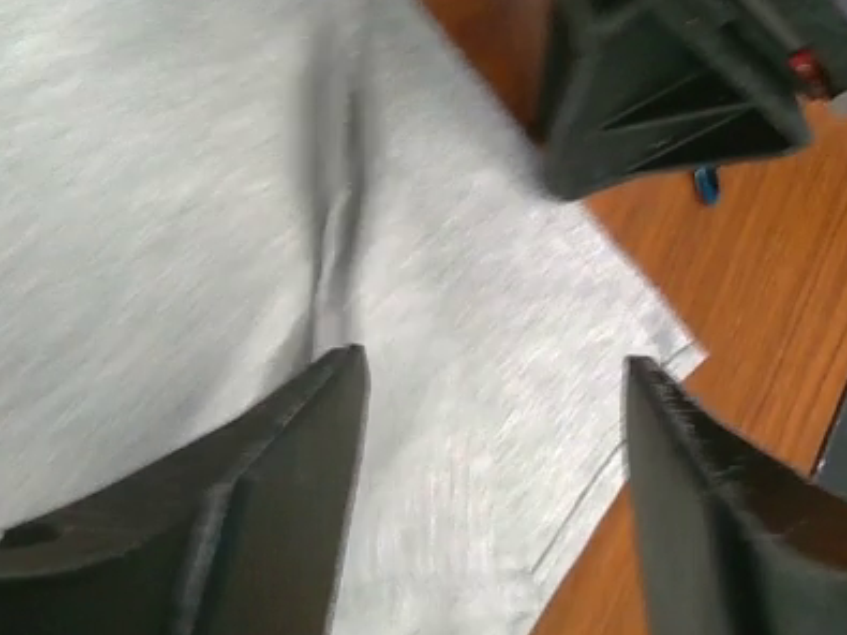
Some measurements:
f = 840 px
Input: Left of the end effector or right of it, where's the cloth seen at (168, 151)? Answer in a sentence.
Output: In the photo, the cloth seen at (168, 151) is found to the left of the gripper.
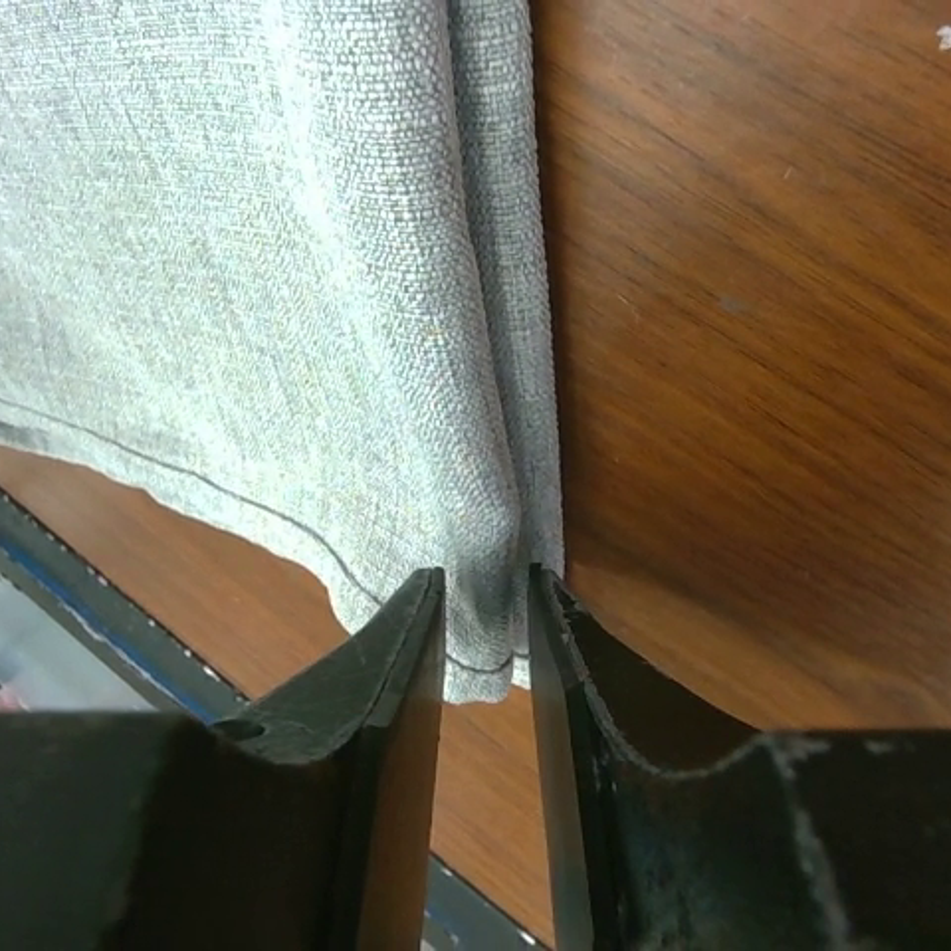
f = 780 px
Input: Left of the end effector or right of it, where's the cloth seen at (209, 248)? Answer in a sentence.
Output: In the photo, the cloth seen at (209, 248) is found to the left of the gripper.
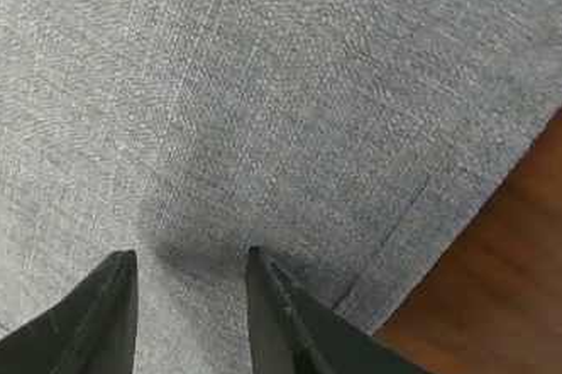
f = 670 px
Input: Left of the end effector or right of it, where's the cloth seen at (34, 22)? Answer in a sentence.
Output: In the photo, the cloth seen at (34, 22) is found to the left of the gripper.
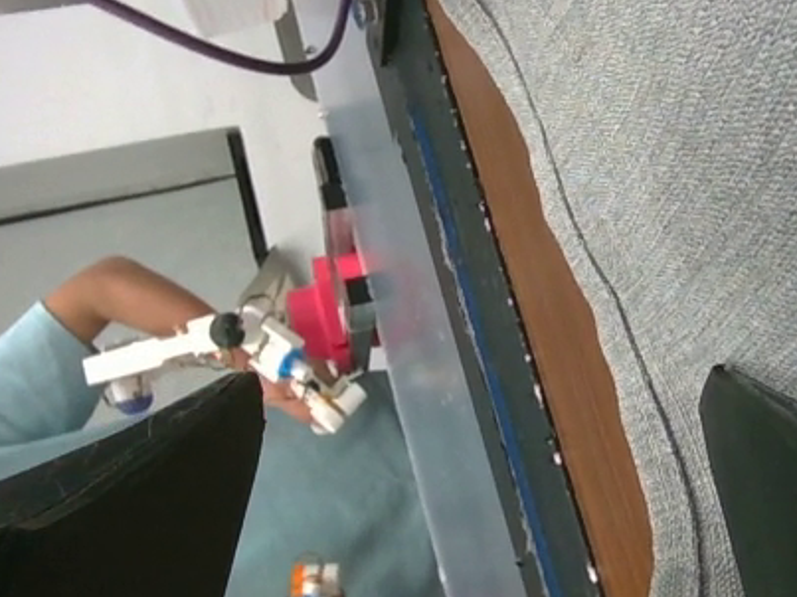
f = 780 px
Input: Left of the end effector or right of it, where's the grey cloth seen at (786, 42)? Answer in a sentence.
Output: In the photo, the grey cloth seen at (786, 42) is found to the right of the gripper.
